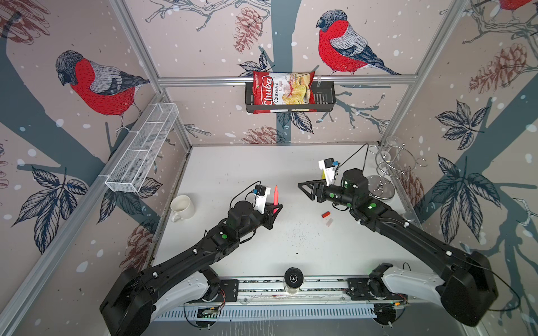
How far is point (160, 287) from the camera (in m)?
0.440
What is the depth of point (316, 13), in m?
0.782
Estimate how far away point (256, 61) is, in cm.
91.3
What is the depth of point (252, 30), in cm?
82.6
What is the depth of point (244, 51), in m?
0.883
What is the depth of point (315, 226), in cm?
90.9
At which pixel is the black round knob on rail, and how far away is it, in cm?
(293, 277), 67.2 cm
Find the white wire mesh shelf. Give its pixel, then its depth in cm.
(130, 171), 71.7 cm
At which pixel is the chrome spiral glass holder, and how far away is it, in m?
(390, 160), 0.982 m
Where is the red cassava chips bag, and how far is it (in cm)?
(269, 88), 89.1 cm
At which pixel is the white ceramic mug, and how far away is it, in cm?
(183, 207), 87.4 cm
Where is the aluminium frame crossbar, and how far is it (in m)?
(162, 80), 0.937 m
